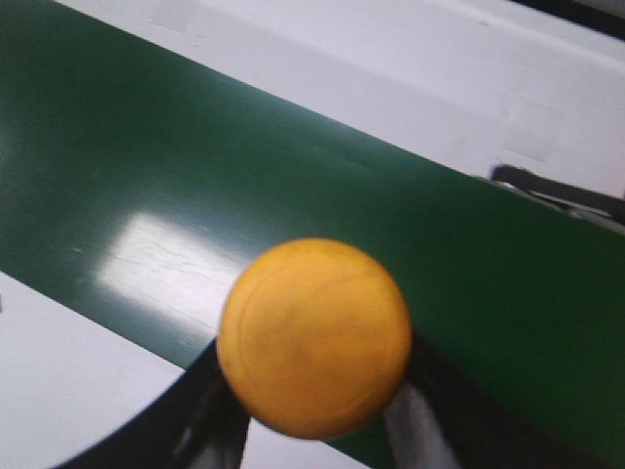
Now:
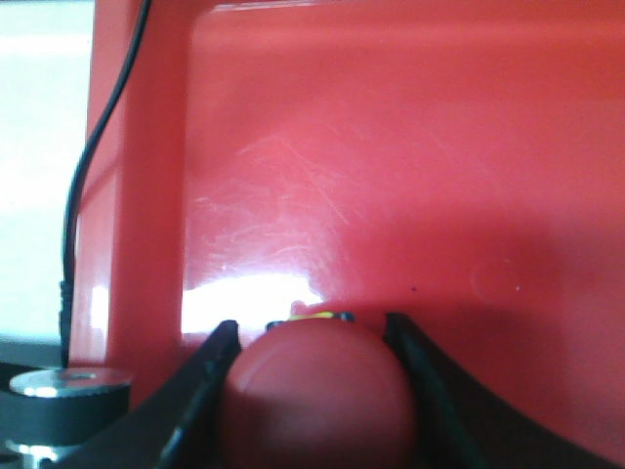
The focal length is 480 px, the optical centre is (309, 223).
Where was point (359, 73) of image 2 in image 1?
out of view
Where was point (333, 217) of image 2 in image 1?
out of view
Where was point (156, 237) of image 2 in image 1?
out of view
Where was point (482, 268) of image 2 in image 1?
out of view
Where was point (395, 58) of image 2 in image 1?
out of view
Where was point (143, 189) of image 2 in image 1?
out of view
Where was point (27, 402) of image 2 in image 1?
out of view
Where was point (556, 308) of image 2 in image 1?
out of view
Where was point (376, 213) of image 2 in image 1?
out of view
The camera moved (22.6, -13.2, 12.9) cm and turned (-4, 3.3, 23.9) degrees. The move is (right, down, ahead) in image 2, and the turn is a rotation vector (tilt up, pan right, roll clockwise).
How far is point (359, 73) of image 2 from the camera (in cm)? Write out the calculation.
In image 1: out of view, so can't triangulate
Depth by eye ~ 18.9 cm
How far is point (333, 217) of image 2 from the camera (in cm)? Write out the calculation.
In image 1: out of view, so can't triangulate
Depth by eye ~ 18.2 cm
